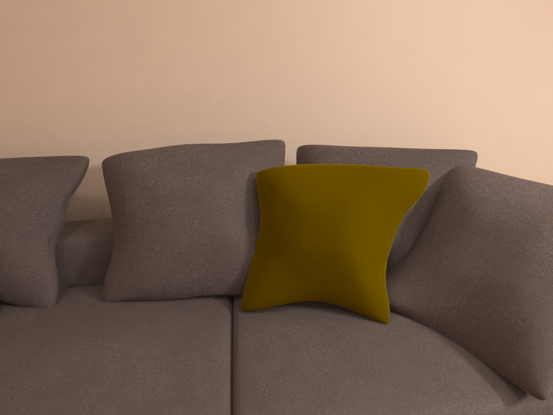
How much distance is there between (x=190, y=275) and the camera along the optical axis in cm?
184

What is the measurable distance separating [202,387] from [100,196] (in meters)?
1.41

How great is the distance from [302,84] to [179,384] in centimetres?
155

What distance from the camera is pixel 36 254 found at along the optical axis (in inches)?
75.9

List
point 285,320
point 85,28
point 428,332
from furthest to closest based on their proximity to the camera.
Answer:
point 85,28 > point 285,320 > point 428,332

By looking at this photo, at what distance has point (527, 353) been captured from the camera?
128 cm

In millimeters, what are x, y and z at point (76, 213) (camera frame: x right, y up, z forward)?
(-1038, -29, 2485)

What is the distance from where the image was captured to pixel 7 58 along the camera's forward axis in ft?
7.30

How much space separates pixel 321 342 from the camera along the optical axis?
60.5 inches

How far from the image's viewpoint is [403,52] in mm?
2373

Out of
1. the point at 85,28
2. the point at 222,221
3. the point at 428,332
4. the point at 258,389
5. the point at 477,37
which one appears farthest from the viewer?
the point at 477,37

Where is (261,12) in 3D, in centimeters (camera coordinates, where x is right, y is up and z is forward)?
(-7, 92, 226)

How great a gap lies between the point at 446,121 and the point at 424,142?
15cm

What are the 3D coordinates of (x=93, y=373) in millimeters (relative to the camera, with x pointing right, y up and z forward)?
(-553, -499, 1444)

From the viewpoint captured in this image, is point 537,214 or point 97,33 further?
point 97,33

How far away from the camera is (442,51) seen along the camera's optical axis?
7.83 feet

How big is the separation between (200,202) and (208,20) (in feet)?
3.13

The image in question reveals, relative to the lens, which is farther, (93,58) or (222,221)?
(93,58)

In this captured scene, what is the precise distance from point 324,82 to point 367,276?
116cm

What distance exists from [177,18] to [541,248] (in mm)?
1798

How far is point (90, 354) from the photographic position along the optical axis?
1.53 meters

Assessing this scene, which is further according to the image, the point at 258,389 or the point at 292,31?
the point at 292,31

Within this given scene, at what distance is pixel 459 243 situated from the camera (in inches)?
61.3
